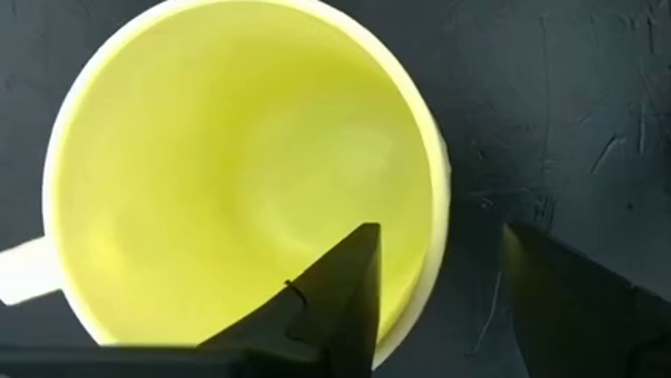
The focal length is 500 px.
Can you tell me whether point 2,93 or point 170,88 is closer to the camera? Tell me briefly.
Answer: Point 170,88 is the nearer one.
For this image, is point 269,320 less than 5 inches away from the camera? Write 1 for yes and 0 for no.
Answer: 1
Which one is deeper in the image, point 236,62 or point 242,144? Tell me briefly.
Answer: Point 242,144.
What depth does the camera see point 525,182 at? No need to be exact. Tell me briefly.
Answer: 6 inches.
